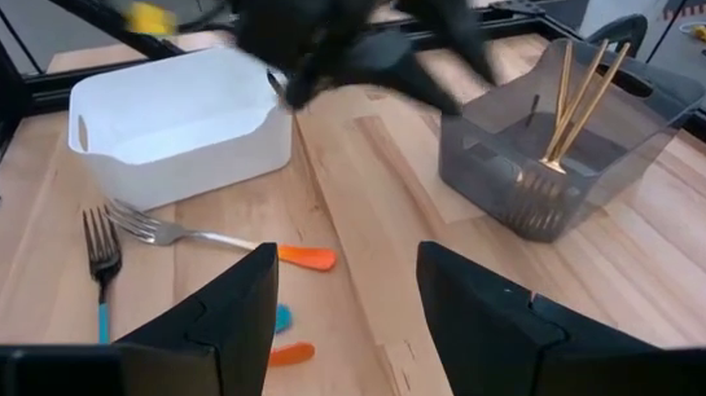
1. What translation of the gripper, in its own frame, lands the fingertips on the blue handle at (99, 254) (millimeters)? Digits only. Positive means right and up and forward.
[-192, -123, 212]
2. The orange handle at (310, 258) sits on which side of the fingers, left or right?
left
